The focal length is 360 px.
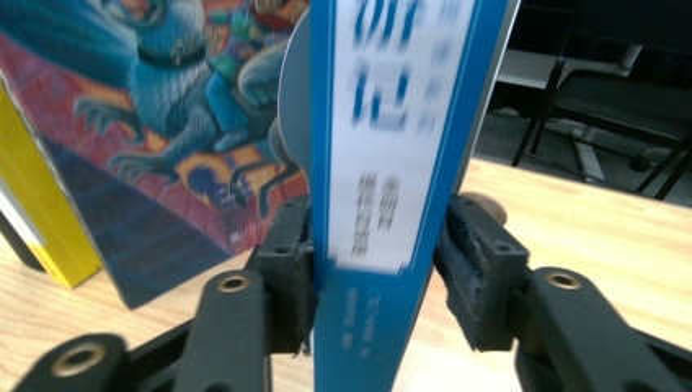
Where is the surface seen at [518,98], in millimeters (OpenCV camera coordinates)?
(973, -548, 1988)

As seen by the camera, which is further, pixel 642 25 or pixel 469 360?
pixel 642 25

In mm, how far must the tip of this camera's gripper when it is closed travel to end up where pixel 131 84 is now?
127

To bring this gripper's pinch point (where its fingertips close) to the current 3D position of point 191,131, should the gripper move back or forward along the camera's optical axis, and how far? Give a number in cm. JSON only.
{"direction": "forward", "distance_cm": 7.6}

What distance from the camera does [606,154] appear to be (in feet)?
5.50

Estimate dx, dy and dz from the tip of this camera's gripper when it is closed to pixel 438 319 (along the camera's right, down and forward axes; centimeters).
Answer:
(4.7, 6.8, 10.2)

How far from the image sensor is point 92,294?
214 mm

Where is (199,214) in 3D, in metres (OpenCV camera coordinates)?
(-0.088, 0.011, 0.213)

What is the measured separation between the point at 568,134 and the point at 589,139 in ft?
0.34

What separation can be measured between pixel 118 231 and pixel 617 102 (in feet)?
4.71

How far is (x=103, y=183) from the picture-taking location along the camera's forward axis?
0.17m

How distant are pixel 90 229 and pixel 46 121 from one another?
2.18 inches

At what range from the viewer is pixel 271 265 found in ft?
0.23

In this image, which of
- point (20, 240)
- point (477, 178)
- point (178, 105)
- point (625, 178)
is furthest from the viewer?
point (625, 178)

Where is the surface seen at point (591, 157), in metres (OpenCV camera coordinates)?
(1.134, -0.177, 1.622)

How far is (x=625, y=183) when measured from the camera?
1.50m

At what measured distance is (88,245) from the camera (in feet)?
0.70

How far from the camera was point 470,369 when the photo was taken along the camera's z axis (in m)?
0.19

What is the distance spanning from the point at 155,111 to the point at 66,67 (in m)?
0.04

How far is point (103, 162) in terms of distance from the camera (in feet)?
0.53

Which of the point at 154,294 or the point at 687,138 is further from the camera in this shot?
the point at 687,138

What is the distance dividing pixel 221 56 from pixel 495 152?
168.2cm

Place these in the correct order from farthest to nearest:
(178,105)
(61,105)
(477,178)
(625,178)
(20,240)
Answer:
(625,178)
(477,178)
(20,240)
(178,105)
(61,105)

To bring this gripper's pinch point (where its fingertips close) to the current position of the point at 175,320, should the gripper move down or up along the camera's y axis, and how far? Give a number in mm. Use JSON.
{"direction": "down", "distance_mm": 65}

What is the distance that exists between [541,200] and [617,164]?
1.70 m

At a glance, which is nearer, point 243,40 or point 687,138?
point 243,40

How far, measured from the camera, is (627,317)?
0.731ft
